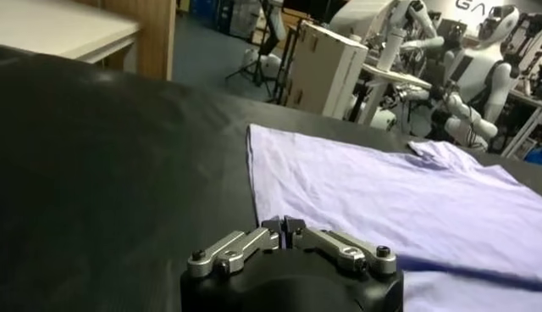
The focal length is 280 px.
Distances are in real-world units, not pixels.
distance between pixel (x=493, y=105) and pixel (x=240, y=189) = 195 centimetres
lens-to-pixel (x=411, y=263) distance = 26 centimetres
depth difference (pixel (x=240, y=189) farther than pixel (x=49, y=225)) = 10 centimetres
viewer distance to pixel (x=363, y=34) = 223 centimetres
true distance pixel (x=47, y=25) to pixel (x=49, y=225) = 66 centimetres
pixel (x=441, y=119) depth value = 200 centimetres
